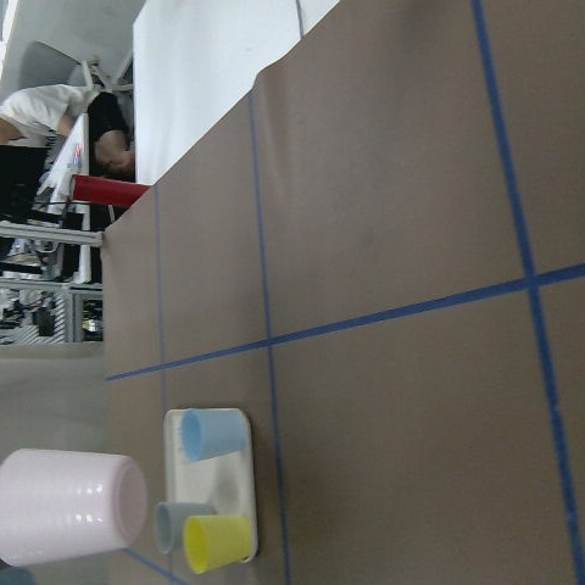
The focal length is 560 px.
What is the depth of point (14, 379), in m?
1.916
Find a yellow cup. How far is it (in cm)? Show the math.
Location: (217, 541)
Edge pixels: (184, 544), (251, 544)
Size in pixels = 251 - 184 = 67 px
Actual size ≈ 9.8 cm
Distance = focal length × actual size / size in pixels = 560 × 9.8 / 67 = 81.9 cm
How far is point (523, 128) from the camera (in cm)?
47.7
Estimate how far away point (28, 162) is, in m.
2.164
